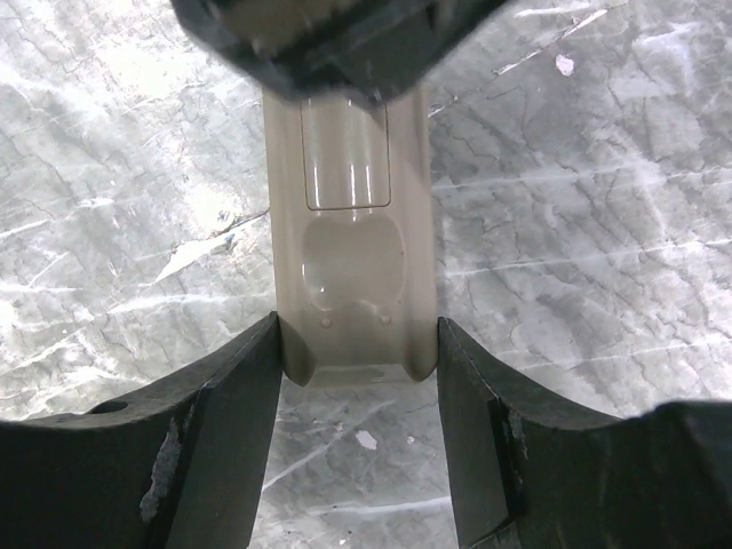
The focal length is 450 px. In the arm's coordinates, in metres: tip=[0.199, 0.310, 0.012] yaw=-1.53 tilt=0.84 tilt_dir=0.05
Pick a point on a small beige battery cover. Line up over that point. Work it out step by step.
Small beige battery cover: pixel (347, 165)
Spot straight below the gripper: (358, 328)
Error right in the picture ≈ -0.002 m
Error up in the picture ≈ 0.049 m
Picture right, in the arm's axes = (cos(yaw), sin(yaw)) = (cos(-1.53), sin(-1.53)) = (0.041, -0.999)
Picture up, in the arm's axes = (-sin(yaw), cos(yaw)) = (0.999, 0.041)
Move = error right × picture right + error up × picture up = -0.002 × (0.041, -0.999) + 0.049 × (0.999, 0.041) = (0.049, 0.004) m
New position = tip + move = (0.199, 0.310) + (0.049, 0.004) = (0.248, 0.314) m
Distance to move = √(0.049² + 0.004²) = 0.049 m
Already lined up (within 0.02 m)? 0.049 ≥ 0.02, so no
